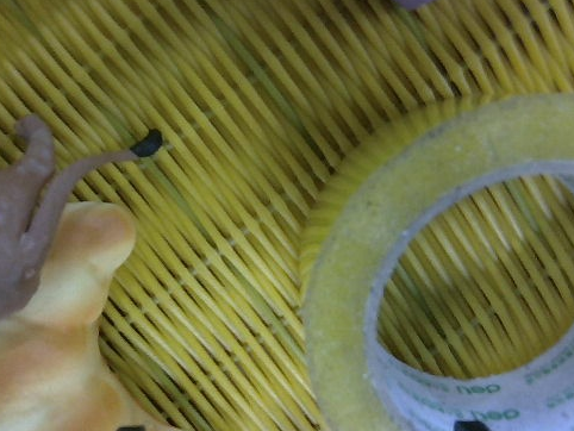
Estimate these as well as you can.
<question>How far is the striped bread-like toy at (41, 361) to the spot at pixel (563, 158)? Give it in cm.</question>
<answer>14.2 centimetres</answer>
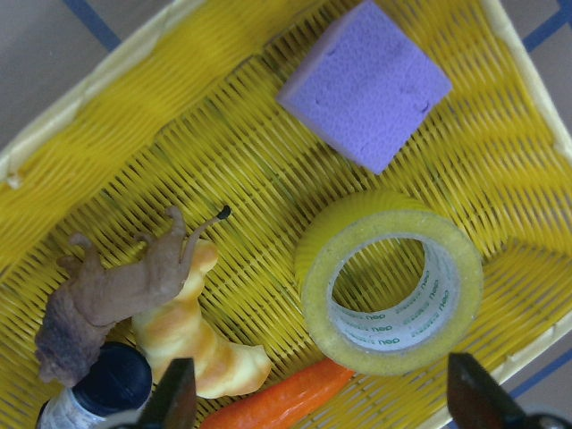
<question>How far is the yellow tape roll at (383, 210) to the purple sponge at (366, 86)? Give it in cm.</question>
<answer>7.0 centimetres</answer>
